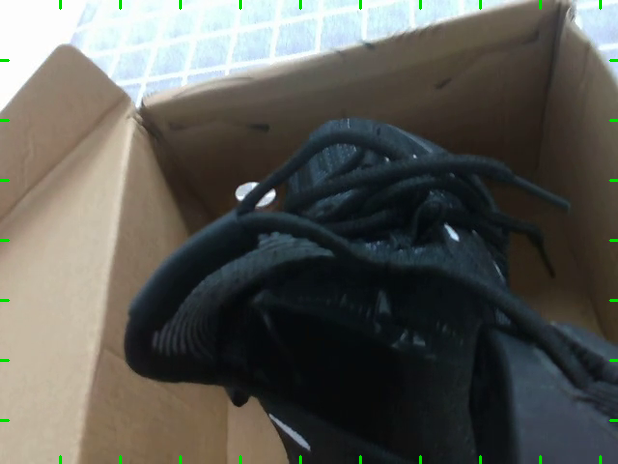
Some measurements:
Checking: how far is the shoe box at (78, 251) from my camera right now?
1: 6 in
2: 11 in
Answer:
2
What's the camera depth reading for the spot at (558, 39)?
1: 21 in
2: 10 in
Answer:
2
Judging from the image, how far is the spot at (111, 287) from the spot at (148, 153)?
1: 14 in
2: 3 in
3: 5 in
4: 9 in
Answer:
2
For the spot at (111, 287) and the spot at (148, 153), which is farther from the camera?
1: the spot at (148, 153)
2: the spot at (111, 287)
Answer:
1
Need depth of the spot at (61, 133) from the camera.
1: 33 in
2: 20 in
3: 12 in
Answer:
3
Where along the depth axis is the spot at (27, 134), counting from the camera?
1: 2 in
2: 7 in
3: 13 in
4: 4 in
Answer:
3
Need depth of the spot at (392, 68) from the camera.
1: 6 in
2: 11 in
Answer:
2
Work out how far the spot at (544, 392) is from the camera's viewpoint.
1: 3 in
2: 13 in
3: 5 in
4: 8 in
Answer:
1
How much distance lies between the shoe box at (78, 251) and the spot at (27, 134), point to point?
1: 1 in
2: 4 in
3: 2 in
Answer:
2
